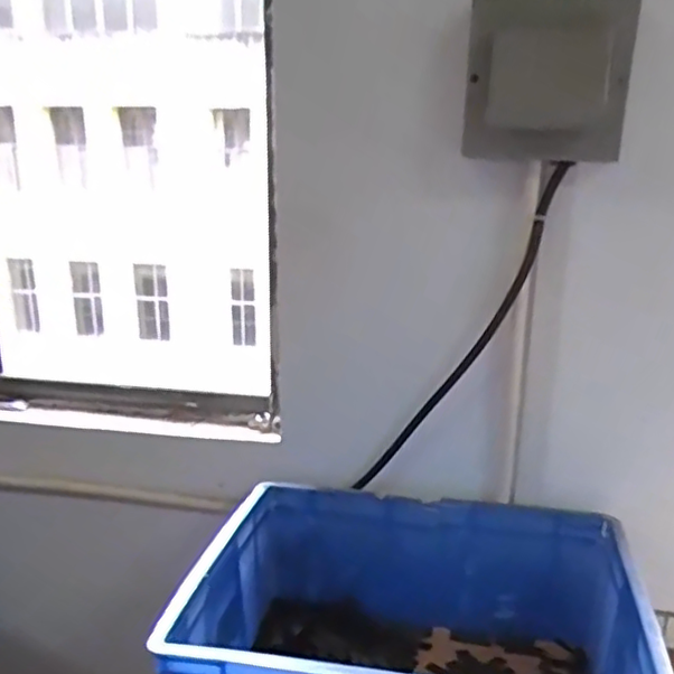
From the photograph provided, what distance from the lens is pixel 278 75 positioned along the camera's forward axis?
1025 mm

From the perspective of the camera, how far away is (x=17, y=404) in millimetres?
1231

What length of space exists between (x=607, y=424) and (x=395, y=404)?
0.313 metres

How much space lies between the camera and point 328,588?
1087 millimetres

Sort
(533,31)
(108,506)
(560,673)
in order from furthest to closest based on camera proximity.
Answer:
1. (108,506)
2. (560,673)
3. (533,31)

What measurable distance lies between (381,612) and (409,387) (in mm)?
365

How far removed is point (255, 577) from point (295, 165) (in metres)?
0.615

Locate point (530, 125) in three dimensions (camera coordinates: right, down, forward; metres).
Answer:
(0.231, -0.249, 0.860)

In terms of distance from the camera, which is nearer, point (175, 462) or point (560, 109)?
point (560, 109)

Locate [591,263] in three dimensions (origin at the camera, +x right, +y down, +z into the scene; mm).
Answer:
(349, -99, 969)

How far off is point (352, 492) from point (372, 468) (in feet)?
0.168

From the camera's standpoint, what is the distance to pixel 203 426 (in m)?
1.211

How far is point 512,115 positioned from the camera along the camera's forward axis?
0.862 m

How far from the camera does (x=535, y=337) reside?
98.8 cm

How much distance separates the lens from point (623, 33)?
0.822 m

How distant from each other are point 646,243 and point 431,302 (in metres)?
0.301

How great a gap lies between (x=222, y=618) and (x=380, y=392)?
0.401 m

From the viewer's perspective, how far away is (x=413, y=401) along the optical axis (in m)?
1.057

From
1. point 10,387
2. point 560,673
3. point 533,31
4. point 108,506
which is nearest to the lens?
point 533,31

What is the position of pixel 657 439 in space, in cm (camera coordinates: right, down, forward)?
(47.0, 15.0, 101.1)

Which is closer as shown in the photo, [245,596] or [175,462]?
[245,596]

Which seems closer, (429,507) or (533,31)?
(533,31)

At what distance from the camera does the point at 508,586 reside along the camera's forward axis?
1.034 metres
